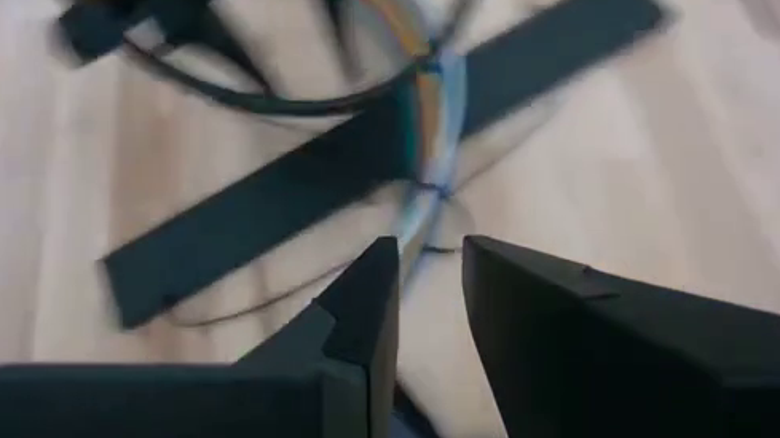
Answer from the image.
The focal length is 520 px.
The arm's lateral step to align the jaws with the black strip at (x=330, y=172) is four centimetres to the left.
The distance between the lens and the black strip at (x=330, y=172) is thirty-three centimetres.
